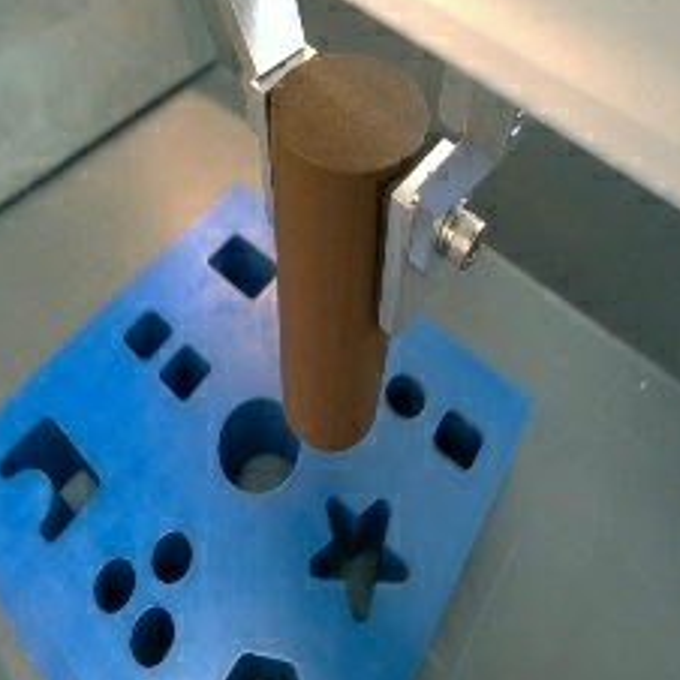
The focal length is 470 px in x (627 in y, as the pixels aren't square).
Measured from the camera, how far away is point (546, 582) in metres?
0.268

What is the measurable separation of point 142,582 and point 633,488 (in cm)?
28.7

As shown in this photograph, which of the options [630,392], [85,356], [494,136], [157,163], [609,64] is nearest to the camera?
[609,64]

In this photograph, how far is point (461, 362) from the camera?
0.899 ft

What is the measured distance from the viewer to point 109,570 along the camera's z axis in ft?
0.693

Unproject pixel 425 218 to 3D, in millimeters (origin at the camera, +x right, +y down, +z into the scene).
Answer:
(19, -20, 106)

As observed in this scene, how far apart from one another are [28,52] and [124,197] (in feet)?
0.414

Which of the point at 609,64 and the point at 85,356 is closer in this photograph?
the point at 609,64

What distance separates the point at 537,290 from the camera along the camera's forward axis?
1.221 feet

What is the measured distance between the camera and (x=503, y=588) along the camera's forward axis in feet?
0.869

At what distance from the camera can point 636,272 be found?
1.055ft

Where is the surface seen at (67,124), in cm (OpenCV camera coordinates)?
(-24.7, -14.7, 41.5)

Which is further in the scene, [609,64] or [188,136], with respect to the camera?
[188,136]

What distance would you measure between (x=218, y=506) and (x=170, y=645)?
0.057m

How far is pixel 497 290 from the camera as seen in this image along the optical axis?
0.371m

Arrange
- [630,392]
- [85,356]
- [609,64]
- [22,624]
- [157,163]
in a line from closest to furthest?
[609,64], [22,624], [85,356], [630,392], [157,163]

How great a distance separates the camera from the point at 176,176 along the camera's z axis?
417 mm

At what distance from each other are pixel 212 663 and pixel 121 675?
37 millimetres

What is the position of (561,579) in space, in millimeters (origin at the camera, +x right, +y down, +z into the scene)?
(125, 102, 269)

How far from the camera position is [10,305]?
0.339 m

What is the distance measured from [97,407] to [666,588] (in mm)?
325

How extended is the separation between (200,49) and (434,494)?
43.3 centimetres

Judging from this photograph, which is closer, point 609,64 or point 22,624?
point 609,64
